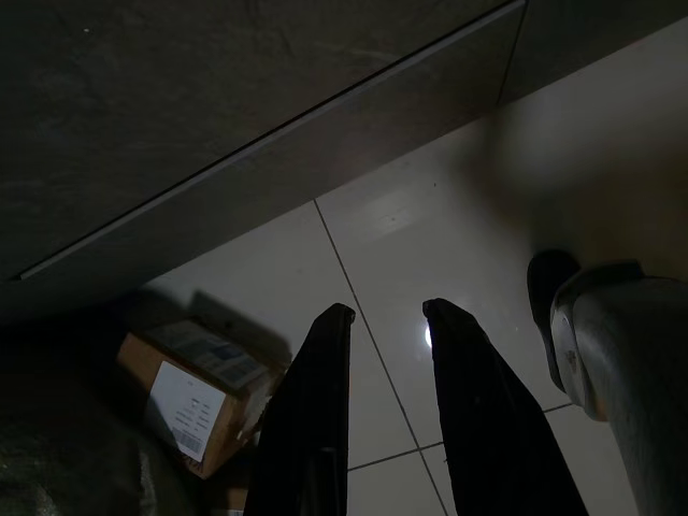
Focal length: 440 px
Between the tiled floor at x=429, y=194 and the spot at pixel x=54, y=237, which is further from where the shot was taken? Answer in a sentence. Checking the spot at pixel x=54, y=237 against the tiled floor at x=429, y=194, the farther from the camera turns out to be the tiled floor at x=429, y=194.
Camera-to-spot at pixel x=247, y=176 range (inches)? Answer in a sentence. The camera is separated from the spot at pixel x=247, y=176 by 16.3 inches.
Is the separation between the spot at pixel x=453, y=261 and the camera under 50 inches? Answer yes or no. yes
